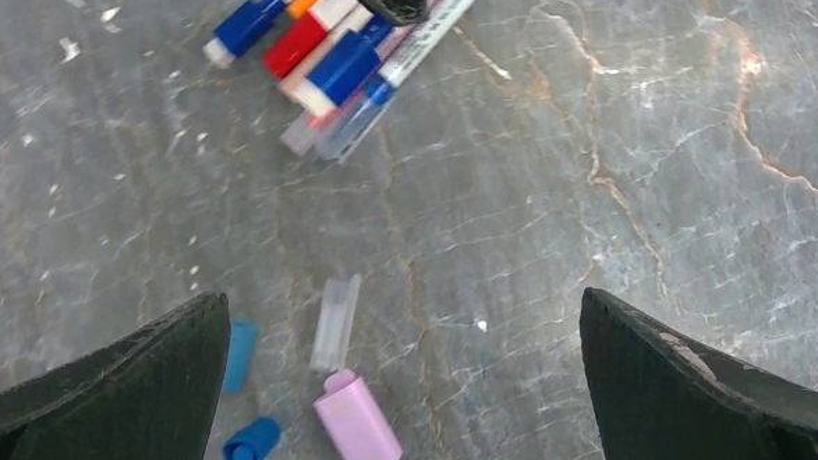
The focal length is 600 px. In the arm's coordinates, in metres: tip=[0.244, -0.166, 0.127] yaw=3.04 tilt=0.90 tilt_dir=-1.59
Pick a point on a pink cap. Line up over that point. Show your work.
Pink cap: at (350, 413)
Spot straight below the gripper: (435, 276)
Error right in the image ≈ -0.034 m
Error up in the image ≈ -0.057 m
Image right, in the arm's axes = (cos(yaw), sin(yaw)) = (cos(3.04), sin(3.04)) = (-0.995, 0.101)
Image up, in the arm's axes = (-sin(yaw), cos(yaw)) = (-0.101, -0.995)
Move = error right * image right + error up * image up = -0.034 * (-0.995, 0.101) + (-0.057) * (-0.101, -0.995) = (0.040, 0.053) m
Target = tip + move = (0.244, -0.166) + (0.040, 0.053) = (0.284, -0.113) m
Distance to move = sqrt(0.040^2 + 0.053^2) = 0.066 m
Lined up before the move (within 0.02 m)? 0.066 >= 0.02, so no
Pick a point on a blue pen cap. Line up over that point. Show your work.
Blue pen cap: at (238, 32)
Spot straight below the gripper: (435, 276)
Error right in the image ≈ -0.082 m
Error up in the image ≈ 0.106 m
Image right, in the arm's axes = (cos(yaw), sin(yaw)) = (cos(3.04), sin(3.04)) = (-0.995, 0.101)
Image up, in the arm's axes = (-sin(yaw), cos(yaw)) = (-0.101, -0.995)
Move = error right * image right + error up * image up = -0.082 * (-0.995, 0.101) + 0.106 * (-0.101, -0.995) = (0.071, -0.114) m
Target = tip + move = (0.244, -0.166) + (0.071, -0.114) = (0.315, -0.280) m
Distance to move = sqrt(0.071^2 + (-0.114)^2) = 0.134 m
Lined up before the move (within 0.02 m)? 0.134 >= 0.02, so no
